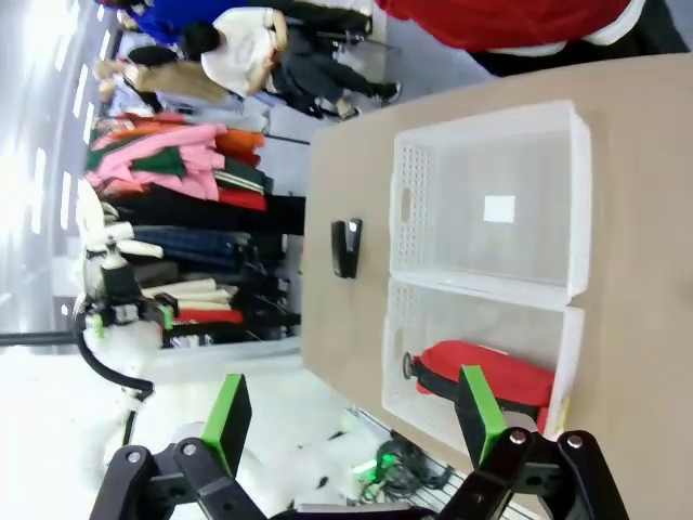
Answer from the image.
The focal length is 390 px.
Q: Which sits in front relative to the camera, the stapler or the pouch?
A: the pouch
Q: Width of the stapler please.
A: 54 mm
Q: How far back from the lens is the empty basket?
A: 516 mm
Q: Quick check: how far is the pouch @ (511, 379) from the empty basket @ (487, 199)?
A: 246 mm
